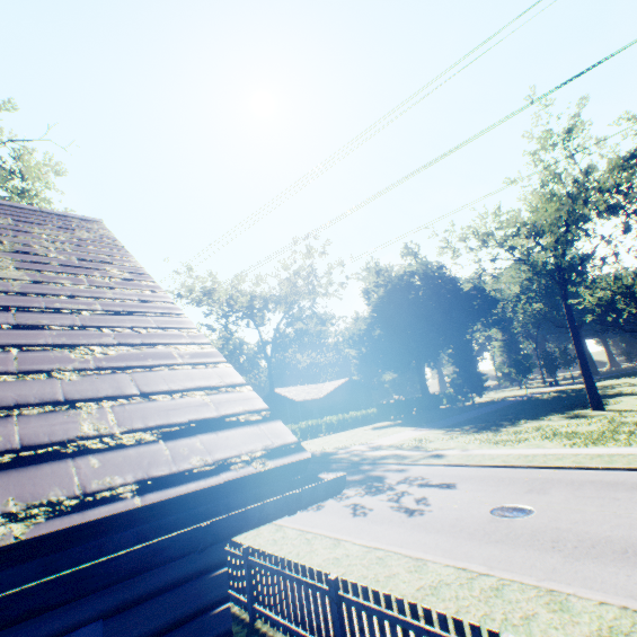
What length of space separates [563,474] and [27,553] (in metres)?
16.1

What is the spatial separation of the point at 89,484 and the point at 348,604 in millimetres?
5027

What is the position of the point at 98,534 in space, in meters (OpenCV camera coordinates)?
(-0.92, 0.90, 1.48)

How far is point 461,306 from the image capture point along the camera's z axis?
5591cm

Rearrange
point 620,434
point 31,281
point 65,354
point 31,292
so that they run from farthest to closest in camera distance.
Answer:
1. point 620,434
2. point 31,281
3. point 31,292
4. point 65,354

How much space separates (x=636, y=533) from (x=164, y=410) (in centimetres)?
1059

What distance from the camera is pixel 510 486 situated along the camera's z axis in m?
12.6

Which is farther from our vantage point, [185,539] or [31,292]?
[31,292]

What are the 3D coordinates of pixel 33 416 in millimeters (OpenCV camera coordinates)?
(-1475, 508, 1822)

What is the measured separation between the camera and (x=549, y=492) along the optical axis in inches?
453

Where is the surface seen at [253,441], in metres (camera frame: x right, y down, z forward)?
(-0.40, 0.74, 2.18)

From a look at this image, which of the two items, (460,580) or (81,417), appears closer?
(81,417)

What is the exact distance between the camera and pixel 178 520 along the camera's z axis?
169cm

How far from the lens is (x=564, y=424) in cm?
2380

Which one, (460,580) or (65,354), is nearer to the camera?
(65,354)

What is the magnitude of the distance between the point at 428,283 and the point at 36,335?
54657 millimetres

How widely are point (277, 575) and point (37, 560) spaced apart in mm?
6197

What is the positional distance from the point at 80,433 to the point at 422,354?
2140 inches

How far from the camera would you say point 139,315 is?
3384mm

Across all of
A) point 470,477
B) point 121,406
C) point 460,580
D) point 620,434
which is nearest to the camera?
point 121,406

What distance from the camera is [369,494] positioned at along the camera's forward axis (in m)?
14.3

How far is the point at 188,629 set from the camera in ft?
5.79

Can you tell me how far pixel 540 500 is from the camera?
35.9 ft
